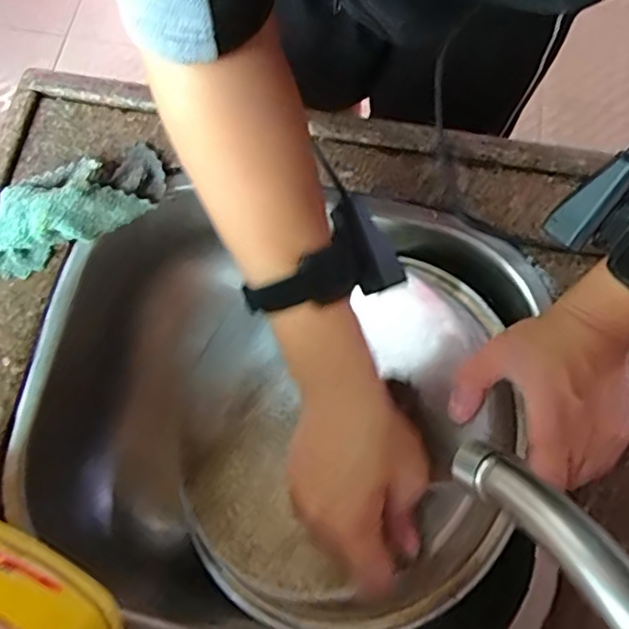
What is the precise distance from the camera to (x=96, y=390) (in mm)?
551

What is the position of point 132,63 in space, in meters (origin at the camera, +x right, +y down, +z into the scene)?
(-0.456, -0.628, 1.371)

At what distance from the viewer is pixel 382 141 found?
0.495 meters

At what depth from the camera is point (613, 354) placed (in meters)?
0.427

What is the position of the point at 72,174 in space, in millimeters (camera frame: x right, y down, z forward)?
(-201, -116, 460)

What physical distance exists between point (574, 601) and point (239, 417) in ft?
0.884

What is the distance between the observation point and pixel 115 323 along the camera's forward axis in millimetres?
554

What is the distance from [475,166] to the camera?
0.495 m

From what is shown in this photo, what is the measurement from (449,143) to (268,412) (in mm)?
273

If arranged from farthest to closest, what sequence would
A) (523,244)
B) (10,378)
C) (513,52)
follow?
(513,52), (523,244), (10,378)

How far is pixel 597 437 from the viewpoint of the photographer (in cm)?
41.6

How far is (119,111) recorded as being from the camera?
1.618ft

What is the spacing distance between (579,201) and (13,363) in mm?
430

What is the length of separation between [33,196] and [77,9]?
119.0 centimetres

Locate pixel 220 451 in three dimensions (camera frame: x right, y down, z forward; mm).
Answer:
(-81, 114, 507)

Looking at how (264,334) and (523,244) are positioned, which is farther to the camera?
(264,334)

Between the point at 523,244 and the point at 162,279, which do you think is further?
the point at 162,279

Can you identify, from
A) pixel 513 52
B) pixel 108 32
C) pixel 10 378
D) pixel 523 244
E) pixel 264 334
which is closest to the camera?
pixel 10 378

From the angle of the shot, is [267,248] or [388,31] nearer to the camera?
[267,248]

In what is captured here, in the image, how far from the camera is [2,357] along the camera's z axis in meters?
0.445

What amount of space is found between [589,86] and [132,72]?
1087 mm

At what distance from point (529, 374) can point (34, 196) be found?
0.389 metres

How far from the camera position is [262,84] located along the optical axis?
321 mm
